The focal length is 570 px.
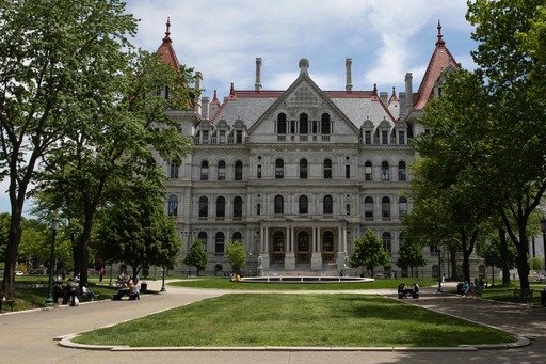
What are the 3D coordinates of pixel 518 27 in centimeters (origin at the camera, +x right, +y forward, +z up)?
(1094, 2456, 688)

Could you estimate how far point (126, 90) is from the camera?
1193 inches

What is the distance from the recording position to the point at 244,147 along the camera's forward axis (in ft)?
249

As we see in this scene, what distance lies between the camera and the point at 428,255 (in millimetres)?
72391

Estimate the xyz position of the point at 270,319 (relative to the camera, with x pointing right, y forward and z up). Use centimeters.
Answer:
(-7, 1944, -461)

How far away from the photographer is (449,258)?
238 feet

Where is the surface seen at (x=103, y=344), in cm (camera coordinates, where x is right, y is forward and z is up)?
(-397, 1389, -381)

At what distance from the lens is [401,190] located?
7044 cm

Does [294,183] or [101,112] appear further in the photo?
[294,183]

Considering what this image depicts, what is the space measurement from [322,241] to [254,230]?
29.1 feet

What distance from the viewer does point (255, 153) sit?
241 ft

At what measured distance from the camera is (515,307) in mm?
27084

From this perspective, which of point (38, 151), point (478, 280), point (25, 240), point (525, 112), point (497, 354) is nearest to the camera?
point (497, 354)

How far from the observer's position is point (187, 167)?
76309 mm

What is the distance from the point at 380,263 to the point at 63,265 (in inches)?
1629

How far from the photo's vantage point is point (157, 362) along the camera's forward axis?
11614 mm

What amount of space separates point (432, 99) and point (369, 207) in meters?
38.2

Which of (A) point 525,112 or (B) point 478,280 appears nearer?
(A) point 525,112

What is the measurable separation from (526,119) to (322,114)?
50381mm

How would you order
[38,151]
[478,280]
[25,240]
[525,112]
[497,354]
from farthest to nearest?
[25,240]
[478,280]
[38,151]
[525,112]
[497,354]

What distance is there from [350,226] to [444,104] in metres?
40.0

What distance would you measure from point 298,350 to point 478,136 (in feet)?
61.1

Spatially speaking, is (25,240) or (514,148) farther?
(25,240)
